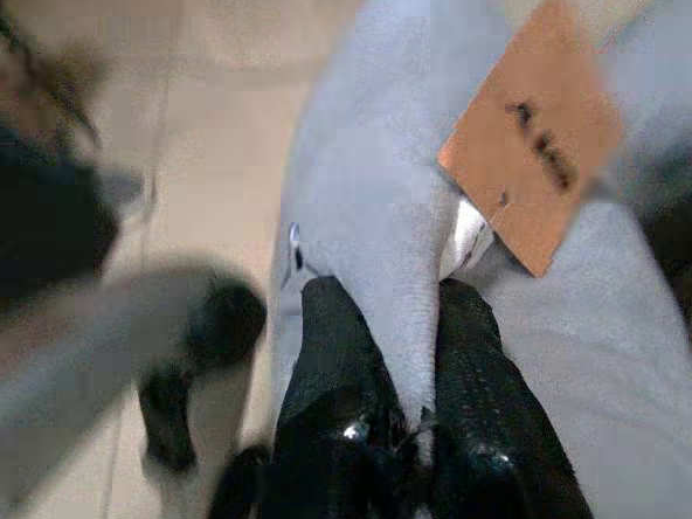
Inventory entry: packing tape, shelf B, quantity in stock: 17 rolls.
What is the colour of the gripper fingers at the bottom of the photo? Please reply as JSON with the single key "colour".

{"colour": "black"}

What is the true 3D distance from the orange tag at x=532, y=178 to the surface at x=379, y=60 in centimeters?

Approx. 6.7 centimeters.

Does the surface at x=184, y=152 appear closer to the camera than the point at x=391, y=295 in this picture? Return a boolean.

False

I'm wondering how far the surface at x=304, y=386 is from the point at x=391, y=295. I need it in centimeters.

Approx. 1.9 centimeters.

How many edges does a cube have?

A cube has twelve edges.

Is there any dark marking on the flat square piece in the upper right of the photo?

Yes, there are dark markings on its surface.

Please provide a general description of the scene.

The view shows two black gripper fingers at the bottom, in contact with pale grey fabric. A flat square piece with dark markings lies on the fabric at the upper right. On the left, blurred dark and grey objects appear above a beige tiled surface.

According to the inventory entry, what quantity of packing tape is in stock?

The quantity of packing tape in stock is 17 rolls.

